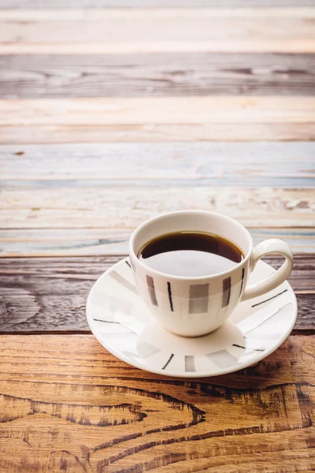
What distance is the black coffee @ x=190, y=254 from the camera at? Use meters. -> Roughly 0.574 m from the viewpoint.
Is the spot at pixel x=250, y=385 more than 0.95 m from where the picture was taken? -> No.
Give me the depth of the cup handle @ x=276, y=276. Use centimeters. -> 55.0 cm, roughly.
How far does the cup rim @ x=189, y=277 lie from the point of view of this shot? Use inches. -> That's 20.8 in.
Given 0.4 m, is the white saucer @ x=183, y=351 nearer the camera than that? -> No.
